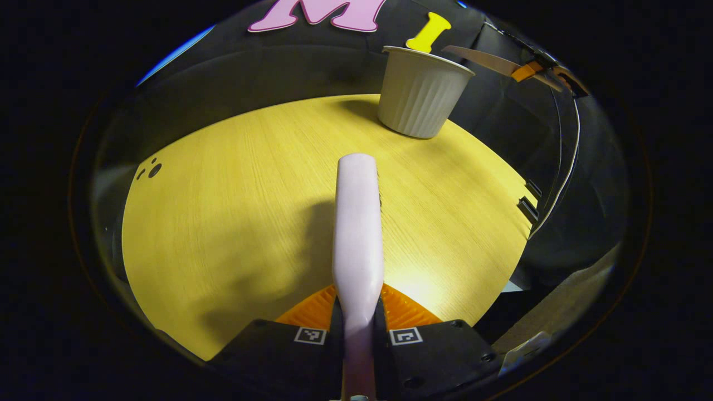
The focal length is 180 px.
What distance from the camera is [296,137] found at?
0.319m

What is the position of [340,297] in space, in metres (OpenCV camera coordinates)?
(-0.010, 0.069, 0.101)

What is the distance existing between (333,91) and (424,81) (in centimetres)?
33.3

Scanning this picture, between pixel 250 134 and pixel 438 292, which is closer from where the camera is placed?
pixel 438 292

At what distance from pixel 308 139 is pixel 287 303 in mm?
315

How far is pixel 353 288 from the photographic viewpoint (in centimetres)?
10.0

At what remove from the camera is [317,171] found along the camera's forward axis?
0.898 ft

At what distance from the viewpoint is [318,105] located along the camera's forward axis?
42.5 cm

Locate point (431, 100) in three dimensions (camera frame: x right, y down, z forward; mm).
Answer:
(155, -240, 282)

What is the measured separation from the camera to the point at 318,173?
0.272 metres

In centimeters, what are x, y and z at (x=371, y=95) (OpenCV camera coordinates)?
(5.9, -45.1, 53.9)

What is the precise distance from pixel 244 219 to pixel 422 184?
0.291m

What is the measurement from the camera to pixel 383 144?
351 mm

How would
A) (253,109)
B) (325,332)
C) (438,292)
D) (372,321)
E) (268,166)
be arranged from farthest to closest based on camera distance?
(253,109) > (268,166) > (438,292) > (372,321) > (325,332)

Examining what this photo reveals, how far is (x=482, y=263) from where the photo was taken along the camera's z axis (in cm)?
22.3

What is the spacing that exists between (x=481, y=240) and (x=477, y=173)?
0.213 metres

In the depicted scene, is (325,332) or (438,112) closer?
(325,332)

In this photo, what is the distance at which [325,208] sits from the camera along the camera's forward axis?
0.236 metres

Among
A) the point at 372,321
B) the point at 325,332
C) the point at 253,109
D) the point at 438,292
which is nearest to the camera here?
the point at 325,332

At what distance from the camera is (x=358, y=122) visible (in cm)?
39.2

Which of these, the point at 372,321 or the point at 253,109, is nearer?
the point at 372,321

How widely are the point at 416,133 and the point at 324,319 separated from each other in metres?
0.425

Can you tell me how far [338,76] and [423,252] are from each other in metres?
0.573
